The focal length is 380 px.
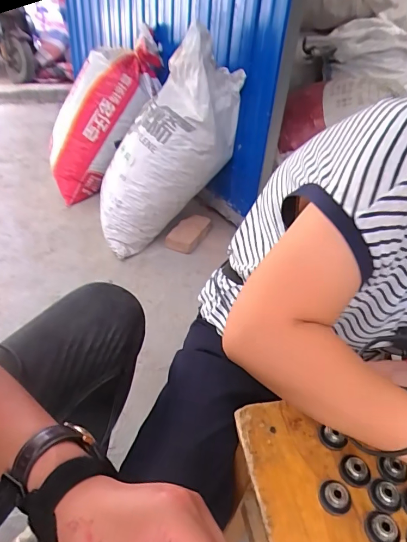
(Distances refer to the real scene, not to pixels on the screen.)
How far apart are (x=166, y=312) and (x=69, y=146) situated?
2.978 ft

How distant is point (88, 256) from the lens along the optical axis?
1.444 meters

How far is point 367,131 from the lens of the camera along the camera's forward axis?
419mm

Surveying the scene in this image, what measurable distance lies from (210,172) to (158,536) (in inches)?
49.06

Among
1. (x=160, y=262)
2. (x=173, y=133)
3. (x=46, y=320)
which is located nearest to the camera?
(x=46, y=320)

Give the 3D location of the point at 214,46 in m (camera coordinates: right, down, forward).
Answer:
(0.038, -0.764, 1.300)

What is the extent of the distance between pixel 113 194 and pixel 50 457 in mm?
1211

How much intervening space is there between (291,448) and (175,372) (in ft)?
0.782

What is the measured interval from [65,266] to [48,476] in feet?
3.948

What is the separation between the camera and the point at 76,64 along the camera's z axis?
7.929 feet

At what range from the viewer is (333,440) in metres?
0.442

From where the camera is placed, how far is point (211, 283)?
0.717 meters

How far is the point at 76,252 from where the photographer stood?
1.464 meters

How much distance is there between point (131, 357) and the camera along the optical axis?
0.569m

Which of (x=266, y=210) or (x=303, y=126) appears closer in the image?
(x=266, y=210)

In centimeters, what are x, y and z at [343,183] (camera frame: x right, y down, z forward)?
(13.9, -8.8, 38.2)

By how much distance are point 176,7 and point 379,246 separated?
1.420 m

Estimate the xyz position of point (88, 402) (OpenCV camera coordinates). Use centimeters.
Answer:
(-15.3, 17.5, 51.0)

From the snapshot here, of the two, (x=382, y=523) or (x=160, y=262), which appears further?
(x=160, y=262)

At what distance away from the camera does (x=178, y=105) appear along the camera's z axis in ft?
4.277

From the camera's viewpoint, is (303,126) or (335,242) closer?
(335,242)

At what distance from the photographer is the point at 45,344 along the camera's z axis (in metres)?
0.506

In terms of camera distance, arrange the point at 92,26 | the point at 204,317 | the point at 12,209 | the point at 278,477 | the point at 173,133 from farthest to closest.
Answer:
1. the point at 92,26
2. the point at 12,209
3. the point at 173,133
4. the point at 204,317
5. the point at 278,477
